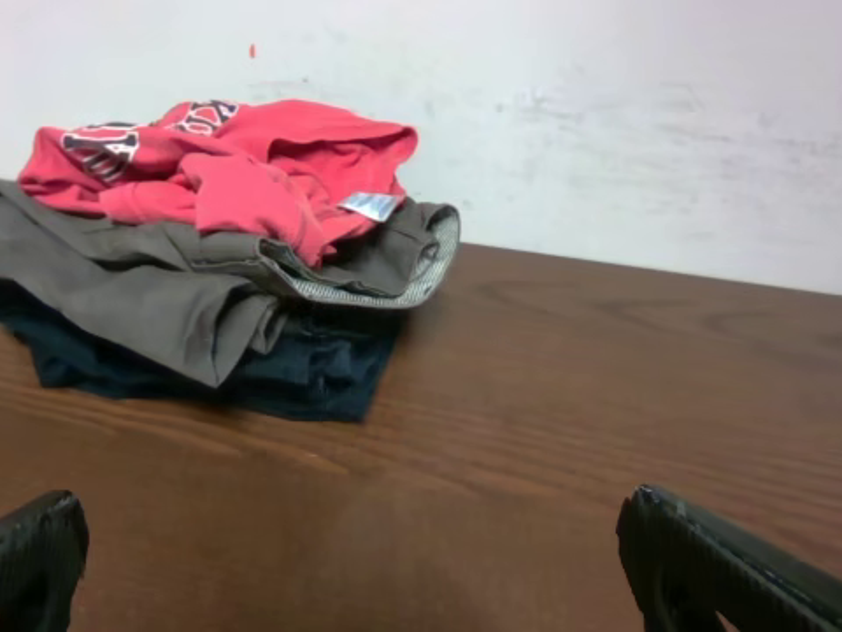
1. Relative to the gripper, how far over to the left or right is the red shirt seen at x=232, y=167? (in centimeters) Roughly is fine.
left: 6 centimeters
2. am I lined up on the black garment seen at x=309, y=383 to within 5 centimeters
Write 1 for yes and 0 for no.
0
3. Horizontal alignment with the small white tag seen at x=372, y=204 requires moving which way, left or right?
right
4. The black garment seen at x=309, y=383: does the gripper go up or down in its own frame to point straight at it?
down
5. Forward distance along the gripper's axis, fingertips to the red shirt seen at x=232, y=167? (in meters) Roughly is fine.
around 0.22 meters
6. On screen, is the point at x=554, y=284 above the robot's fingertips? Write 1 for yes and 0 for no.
1
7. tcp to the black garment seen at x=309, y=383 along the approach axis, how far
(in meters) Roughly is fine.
around 0.21 meters
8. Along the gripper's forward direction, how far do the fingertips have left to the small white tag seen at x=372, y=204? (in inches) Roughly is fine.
around 12 inches
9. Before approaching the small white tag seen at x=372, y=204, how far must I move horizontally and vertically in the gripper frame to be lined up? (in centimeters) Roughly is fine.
right: 1 centimeter, down: 3 centimeters
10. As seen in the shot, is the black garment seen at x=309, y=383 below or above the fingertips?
above
